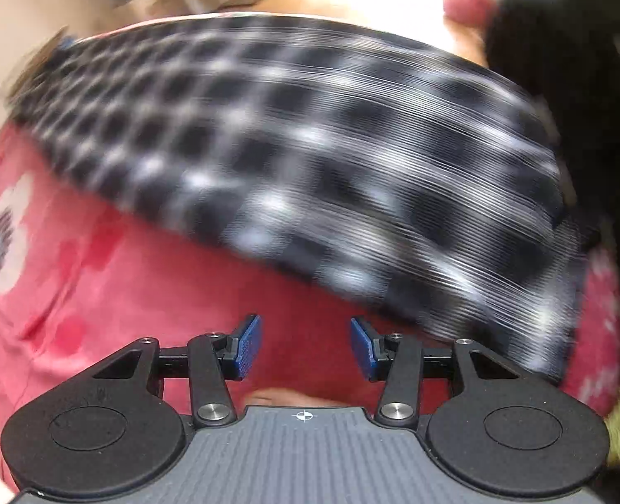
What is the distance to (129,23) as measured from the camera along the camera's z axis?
3.679 feet

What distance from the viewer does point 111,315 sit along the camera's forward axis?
7.81 inches

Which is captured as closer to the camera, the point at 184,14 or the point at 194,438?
the point at 194,438

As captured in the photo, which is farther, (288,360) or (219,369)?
(288,360)

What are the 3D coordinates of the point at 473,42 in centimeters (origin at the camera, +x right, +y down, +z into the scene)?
(66.6, -84.0, 90.5)

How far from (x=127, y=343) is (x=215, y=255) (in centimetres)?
9.4

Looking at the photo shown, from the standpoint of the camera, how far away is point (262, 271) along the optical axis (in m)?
0.19

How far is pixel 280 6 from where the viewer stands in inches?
46.63

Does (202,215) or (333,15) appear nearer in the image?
(202,215)

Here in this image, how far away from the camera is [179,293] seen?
197 mm

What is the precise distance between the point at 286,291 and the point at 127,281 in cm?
12.7

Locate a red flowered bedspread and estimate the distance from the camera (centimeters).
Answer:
(119, 287), 20.6 centimeters

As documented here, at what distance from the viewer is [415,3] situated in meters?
1.06

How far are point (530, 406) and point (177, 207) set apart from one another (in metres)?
0.23

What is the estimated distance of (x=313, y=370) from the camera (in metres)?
0.17

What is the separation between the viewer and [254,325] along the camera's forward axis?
0.13 metres

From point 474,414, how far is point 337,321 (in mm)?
122

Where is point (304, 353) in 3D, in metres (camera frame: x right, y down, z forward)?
(-0.003, 0.059, 0.173)

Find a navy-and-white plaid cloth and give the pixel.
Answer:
[346,163]
